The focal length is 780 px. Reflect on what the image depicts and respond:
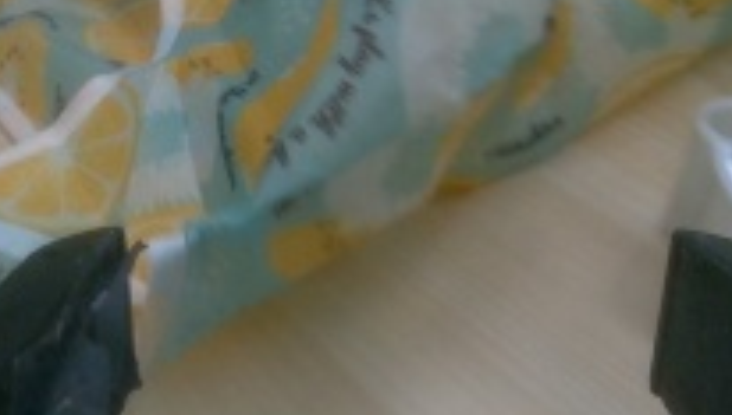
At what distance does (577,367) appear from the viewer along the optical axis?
0.181 m

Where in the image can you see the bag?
(158, 8)

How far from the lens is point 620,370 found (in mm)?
180

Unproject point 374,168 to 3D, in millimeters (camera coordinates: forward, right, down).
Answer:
(177, 2, -9)

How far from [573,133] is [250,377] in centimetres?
11.5

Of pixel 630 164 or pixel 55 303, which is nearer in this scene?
pixel 55 303

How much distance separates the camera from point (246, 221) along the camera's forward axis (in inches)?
6.55

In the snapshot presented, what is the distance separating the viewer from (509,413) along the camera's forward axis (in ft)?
0.573

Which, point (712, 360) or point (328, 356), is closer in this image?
point (712, 360)

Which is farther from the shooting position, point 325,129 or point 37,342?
point 325,129

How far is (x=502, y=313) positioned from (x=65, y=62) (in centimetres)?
16.2

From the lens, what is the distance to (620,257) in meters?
0.201

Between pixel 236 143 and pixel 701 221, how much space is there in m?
0.109

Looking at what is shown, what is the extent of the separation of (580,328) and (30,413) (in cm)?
14.7

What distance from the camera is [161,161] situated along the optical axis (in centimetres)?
18.2

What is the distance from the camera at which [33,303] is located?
75 mm

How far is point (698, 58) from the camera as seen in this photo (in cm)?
24.1

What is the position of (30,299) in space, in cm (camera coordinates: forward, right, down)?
(7.7, -3.4, 0.9)
